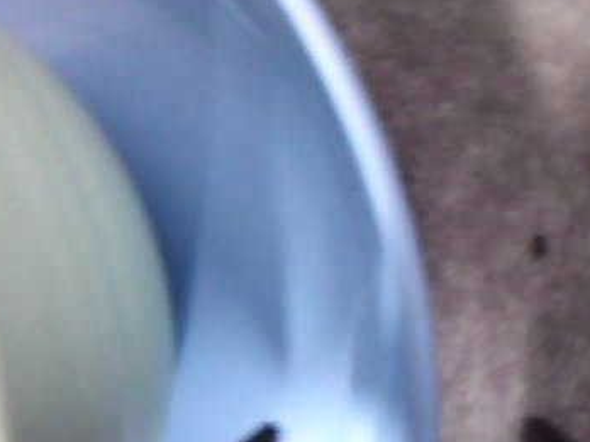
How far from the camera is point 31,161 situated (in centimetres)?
10.1

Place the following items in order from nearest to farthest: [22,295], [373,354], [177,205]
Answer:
[22,295] → [373,354] → [177,205]

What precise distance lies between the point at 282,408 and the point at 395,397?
0.03m

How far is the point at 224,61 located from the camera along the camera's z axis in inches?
5.00

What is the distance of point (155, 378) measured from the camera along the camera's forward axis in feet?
0.39

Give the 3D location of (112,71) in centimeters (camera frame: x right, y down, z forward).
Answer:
(-3.2, -2.6, 14.3)

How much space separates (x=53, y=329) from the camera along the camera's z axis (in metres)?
0.10

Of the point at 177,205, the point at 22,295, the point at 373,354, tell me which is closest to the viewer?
the point at 22,295

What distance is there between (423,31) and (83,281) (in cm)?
6.1

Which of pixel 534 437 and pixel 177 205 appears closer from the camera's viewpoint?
pixel 534 437

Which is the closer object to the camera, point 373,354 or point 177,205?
point 373,354

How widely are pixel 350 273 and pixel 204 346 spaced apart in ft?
0.12

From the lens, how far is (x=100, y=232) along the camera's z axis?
4.33 inches

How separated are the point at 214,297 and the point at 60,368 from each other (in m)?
0.04

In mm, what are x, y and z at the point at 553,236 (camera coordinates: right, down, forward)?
(38, 2, 110)

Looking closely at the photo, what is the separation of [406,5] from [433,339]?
53 millimetres

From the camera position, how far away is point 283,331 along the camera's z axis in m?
0.13

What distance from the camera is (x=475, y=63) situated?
4.48 inches

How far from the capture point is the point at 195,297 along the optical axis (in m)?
0.14

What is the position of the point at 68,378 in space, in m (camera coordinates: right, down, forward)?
(-0.027, 0.019, 0.096)

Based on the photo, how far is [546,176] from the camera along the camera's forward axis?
0.11m

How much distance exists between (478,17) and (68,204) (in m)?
0.06

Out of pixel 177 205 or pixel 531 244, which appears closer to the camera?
pixel 531 244
